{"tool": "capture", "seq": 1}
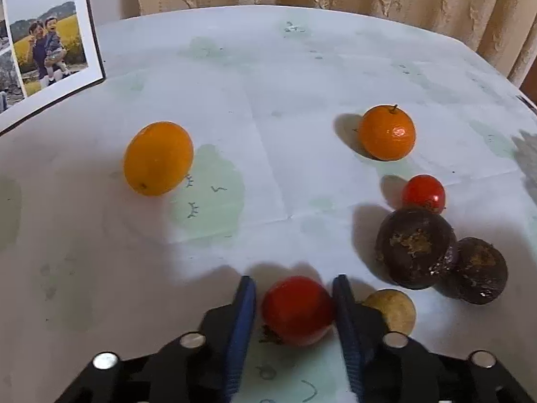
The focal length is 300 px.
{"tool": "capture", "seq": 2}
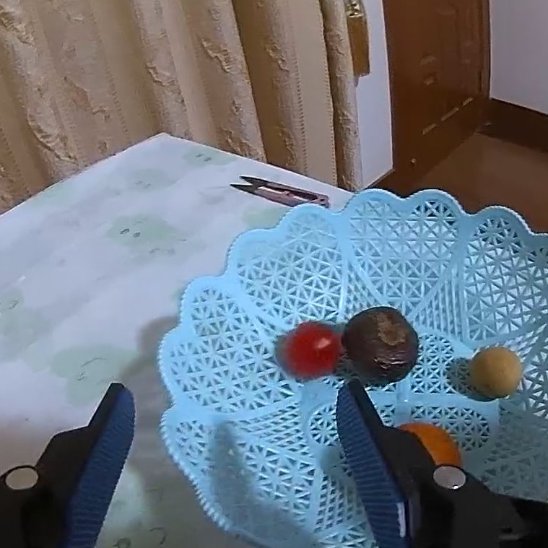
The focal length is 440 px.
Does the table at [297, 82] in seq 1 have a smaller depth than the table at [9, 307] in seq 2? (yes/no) Yes
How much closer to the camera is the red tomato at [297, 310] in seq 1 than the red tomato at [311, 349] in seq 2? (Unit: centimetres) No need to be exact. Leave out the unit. 11
